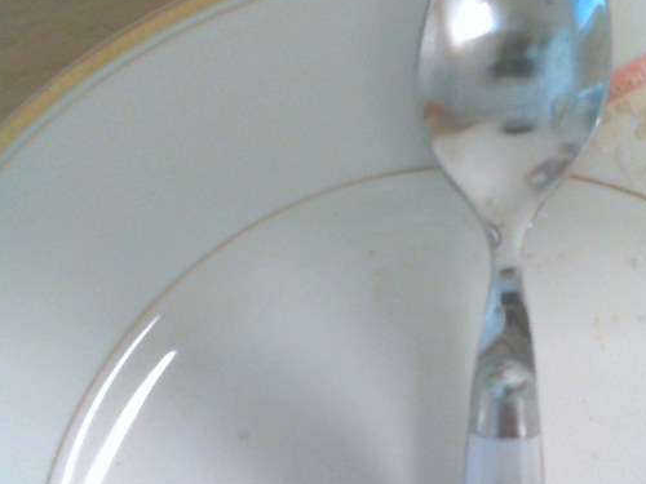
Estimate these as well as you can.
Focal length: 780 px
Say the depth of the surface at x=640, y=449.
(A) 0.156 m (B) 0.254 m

(A) 0.156 m

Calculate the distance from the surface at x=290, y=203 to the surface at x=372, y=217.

0.018 m

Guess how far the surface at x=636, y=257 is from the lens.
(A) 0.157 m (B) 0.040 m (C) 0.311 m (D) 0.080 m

(A) 0.157 m

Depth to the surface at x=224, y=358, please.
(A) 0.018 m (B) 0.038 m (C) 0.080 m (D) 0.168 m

(D) 0.168 m

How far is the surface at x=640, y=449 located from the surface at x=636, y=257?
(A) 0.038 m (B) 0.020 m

(A) 0.038 m

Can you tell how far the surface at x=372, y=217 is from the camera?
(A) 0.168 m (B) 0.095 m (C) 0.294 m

(A) 0.168 m

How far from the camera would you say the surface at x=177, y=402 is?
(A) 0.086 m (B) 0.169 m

(B) 0.169 m

